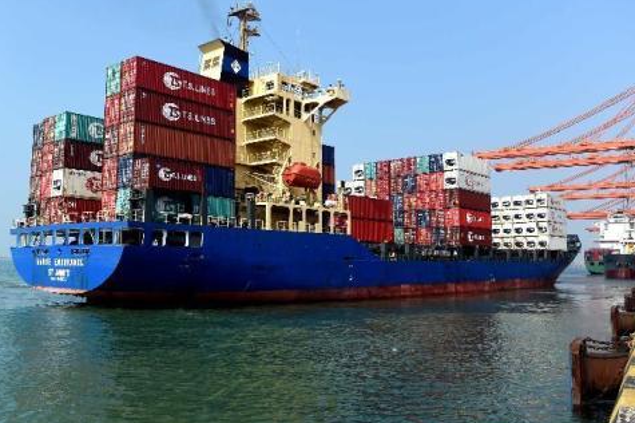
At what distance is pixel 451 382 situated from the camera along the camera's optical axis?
15636 mm

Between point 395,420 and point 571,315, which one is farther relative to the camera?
point 571,315

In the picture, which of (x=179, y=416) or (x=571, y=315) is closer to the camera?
(x=179, y=416)

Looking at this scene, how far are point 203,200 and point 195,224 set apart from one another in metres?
1.40

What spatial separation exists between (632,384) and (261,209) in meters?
31.7

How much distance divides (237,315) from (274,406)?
17.5 m

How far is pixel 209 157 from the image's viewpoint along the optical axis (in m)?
34.7

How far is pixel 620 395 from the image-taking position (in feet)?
24.1

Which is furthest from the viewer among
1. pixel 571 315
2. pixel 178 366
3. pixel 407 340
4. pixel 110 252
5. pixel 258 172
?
pixel 258 172

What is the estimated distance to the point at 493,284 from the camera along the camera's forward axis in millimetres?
59876

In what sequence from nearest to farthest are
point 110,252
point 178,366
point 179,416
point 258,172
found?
point 179,416
point 178,366
point 110,252
point 258,172

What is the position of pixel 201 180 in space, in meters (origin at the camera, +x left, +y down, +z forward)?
(6.74, -1.82, 33.90)

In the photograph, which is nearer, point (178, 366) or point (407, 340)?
point (178, 366)

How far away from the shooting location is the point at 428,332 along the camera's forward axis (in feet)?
84.1

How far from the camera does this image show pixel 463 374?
16.7 meters

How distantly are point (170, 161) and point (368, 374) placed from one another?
2006cm

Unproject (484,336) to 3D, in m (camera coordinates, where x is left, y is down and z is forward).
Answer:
(-6.77, 5.07, 24.86)

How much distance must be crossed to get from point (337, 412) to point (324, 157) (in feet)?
113

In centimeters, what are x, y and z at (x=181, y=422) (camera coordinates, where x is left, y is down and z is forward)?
(264, 406, 1146)

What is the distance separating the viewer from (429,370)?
17.1m

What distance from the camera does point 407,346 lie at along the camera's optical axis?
21.6 meters

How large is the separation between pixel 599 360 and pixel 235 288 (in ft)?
79.3

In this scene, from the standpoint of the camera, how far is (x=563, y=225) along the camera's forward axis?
80.0 m
